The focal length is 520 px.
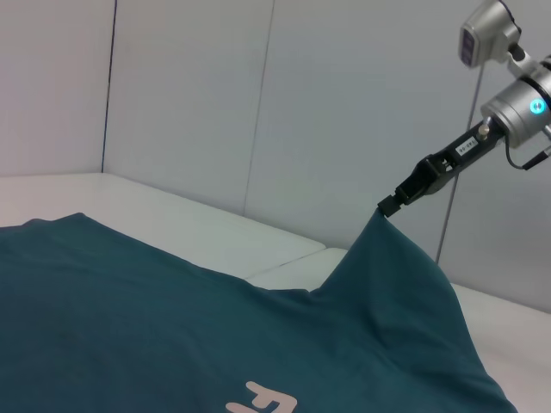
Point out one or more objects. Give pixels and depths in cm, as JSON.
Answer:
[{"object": "shirt", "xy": [172, 327], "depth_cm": 52.9}]

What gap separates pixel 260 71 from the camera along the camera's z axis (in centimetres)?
100.4

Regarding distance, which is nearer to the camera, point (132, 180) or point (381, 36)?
point (381, 36)

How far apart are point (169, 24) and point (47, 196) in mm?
436

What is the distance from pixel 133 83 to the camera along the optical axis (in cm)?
116.0

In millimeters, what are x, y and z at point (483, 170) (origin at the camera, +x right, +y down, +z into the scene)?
(330, -60, 817)

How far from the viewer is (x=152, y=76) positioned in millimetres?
1134

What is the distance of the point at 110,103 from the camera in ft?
3.929

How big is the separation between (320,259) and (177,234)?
0.236 metres

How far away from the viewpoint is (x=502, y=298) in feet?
2.691

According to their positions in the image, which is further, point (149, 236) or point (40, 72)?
point (40, 72)

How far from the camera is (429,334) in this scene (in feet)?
1.778

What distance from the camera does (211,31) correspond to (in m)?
1.050

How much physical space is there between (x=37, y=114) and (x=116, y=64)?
220 mm

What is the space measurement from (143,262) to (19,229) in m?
0.188

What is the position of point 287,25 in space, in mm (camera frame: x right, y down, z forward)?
(33, -338, 966)

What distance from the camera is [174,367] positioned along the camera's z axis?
457mm

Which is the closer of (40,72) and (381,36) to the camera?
(381,36)
